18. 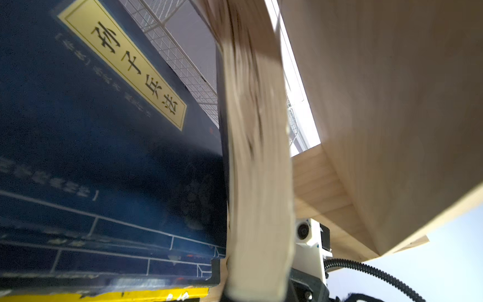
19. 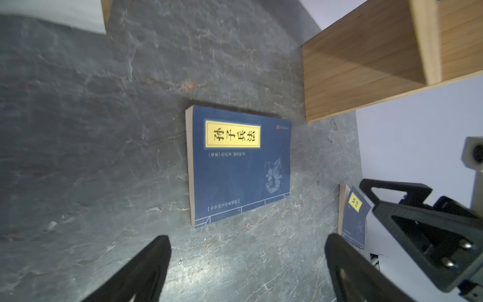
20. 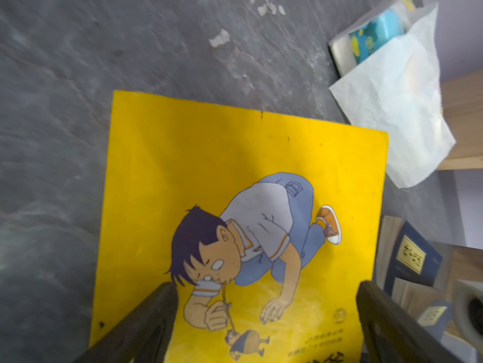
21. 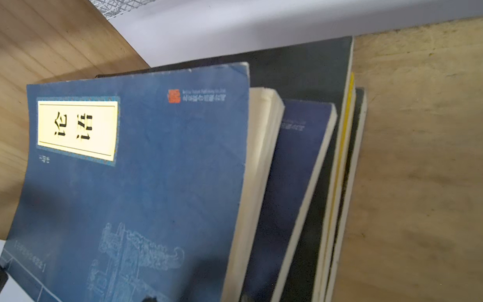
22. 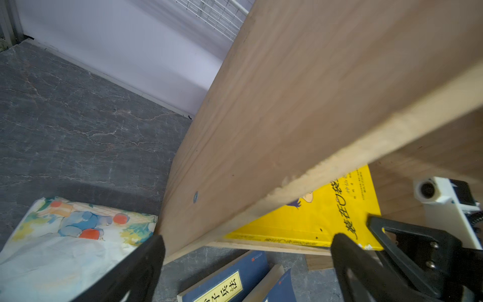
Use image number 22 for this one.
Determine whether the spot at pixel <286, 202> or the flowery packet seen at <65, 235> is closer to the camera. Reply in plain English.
It looks like the spot at pixel <286, 202> is nearer.

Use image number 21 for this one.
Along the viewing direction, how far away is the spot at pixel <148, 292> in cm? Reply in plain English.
Somewhere near 9.8 cm.

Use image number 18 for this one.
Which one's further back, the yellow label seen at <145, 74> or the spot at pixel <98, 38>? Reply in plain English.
I think the yellow label seen at <145, 74>.

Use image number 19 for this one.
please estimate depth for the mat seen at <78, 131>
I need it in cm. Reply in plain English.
About 14.5 cm.

